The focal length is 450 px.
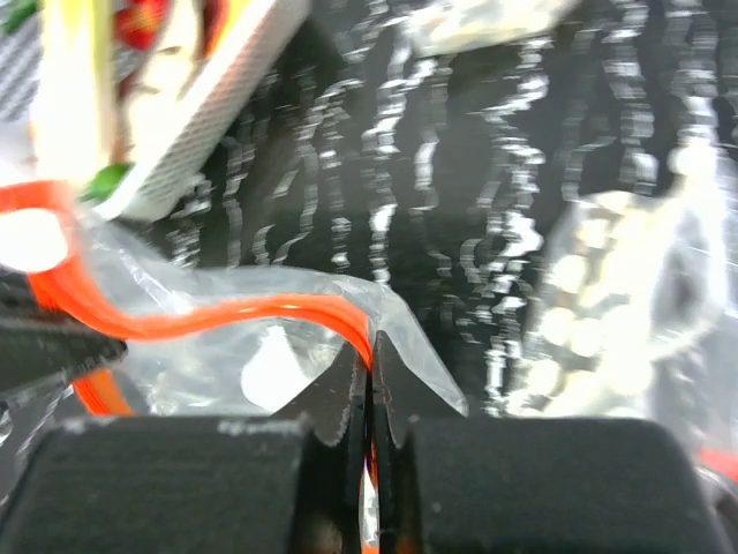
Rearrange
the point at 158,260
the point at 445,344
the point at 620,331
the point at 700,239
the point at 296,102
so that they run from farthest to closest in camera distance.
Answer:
the point at 296,102 > the point at 158,260 > the point at 445,344 > the point at 620,331 > the point at 700,239

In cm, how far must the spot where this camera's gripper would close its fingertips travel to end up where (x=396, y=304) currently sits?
24.5

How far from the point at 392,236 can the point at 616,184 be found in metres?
0.206

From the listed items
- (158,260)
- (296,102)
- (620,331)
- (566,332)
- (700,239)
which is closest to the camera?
(700,239)

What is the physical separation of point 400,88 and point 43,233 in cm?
38.9

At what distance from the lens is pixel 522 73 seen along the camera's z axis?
1.428 feet

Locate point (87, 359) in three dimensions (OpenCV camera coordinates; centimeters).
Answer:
(-8.1, 2.2, 12.7)

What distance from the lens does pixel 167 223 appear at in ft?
1.416

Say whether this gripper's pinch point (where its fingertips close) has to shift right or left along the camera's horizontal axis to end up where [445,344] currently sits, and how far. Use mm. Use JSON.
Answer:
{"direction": "right", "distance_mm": 63}

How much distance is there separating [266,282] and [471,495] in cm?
38.9

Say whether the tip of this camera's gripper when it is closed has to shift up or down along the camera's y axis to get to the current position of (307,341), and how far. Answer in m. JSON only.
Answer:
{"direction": "down", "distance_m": 0.028}

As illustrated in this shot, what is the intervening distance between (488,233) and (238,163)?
0.814 feet

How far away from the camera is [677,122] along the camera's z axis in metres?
0.411

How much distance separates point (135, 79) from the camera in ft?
1.173

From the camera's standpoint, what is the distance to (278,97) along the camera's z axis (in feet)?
1.484

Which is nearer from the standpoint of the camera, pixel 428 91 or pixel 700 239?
pixel 700 239

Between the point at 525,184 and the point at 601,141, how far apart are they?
83 millimetres

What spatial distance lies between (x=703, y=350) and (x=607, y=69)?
0.286 metres

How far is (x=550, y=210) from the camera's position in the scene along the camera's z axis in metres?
0.402

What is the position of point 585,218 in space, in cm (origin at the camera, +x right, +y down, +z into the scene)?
(16.8, -5.0, 35.7)

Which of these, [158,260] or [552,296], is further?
[158,260]

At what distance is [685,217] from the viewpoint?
0.958 feet

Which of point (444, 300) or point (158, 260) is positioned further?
point (158, 260)

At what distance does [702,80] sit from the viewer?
0.418 m

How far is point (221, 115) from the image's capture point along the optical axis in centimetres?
41.1

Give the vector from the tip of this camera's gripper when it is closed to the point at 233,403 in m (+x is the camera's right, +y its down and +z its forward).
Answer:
(-0.109, 0.077, 0.207)

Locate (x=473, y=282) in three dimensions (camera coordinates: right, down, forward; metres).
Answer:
(0.087, 0.000, 0.394)
